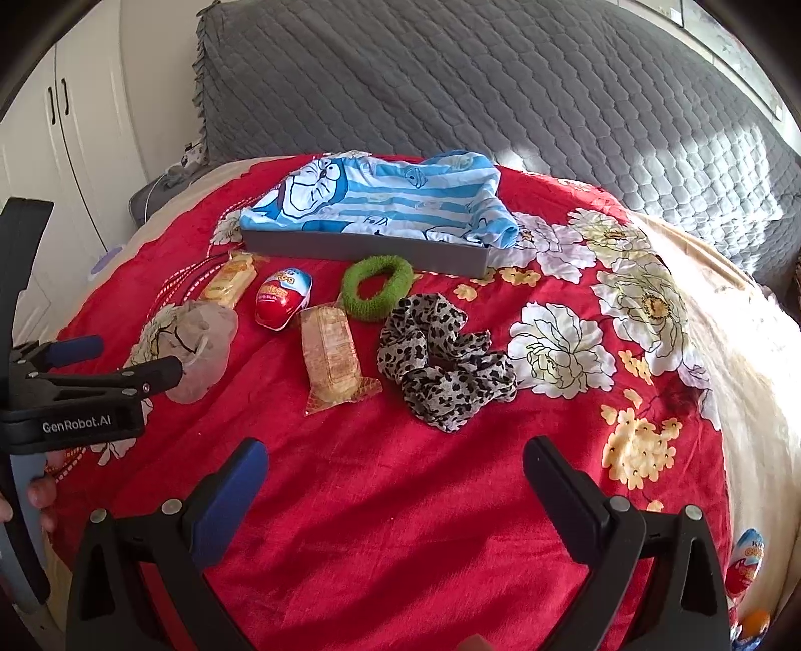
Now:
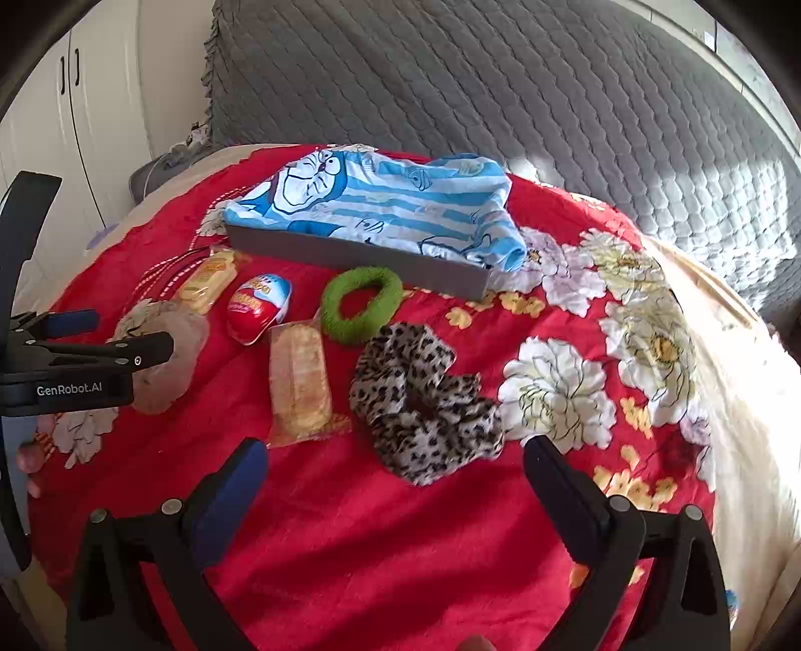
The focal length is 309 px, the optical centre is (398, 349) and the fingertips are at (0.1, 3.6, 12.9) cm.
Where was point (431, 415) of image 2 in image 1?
[451, 367]
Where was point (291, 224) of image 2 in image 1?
[305, 224]
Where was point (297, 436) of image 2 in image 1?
[333, 402]
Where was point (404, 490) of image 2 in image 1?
[434, 437]
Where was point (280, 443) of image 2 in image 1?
[318, 408]
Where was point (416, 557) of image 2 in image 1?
[452, 496]
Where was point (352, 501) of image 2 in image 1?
[388, 450]
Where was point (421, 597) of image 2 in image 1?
[461, 533]
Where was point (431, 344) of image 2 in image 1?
[445, 308]
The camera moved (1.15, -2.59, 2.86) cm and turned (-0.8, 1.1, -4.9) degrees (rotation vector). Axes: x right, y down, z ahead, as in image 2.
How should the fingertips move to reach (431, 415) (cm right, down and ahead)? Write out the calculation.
In image 1: (451, 367)
Lens distortion: small
With the camera's turn undone = (451, 367) rotated by (0.8, -1.1, 4.9) degrees = (443, 367)
Shift in y = 367 - 415 = -48 px
Pixels from centre = 367 - 349 = 18 px
Depth = (focal length * move down - pixels from centre * move ahead) / shift = (309 * (-2.59) - 18 * 2.86) / (-48) = (-800.31 - 51.48) / (-48) = -851.79 / (-48) = 17.7 cm
Right of the camera = (x - centre x) * depth / focal length = (431 - 398) * 17.7 / 309 = 1.9 cm
Down from the camera = (y - centre y) * depth / focal length = (415 - 349) * 17.7 / 309 = 3.8 cm
Offset = (right, down, depth) - fingertips = (1.9, 3.8, 17.7) - (0.1, 3.6, 12.9) = (1.8, 0.2, 4.8) cm
Between the fingers? no
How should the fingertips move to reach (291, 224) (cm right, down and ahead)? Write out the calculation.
In image 1: (305, 224)
Lens distortion: too large to triangulate
Depth ~ 28.7 cm
Right of the camera ~ -11.2 cm
Down from the camera ~ -12.9 cm
Offset = (right, down, depth) - fingertips = (-11.2, -12.9, 28.7) - (0.1, 3.6, 12.9) = (-11.3, -16.5, 15.8) cm
Between the fingers? no
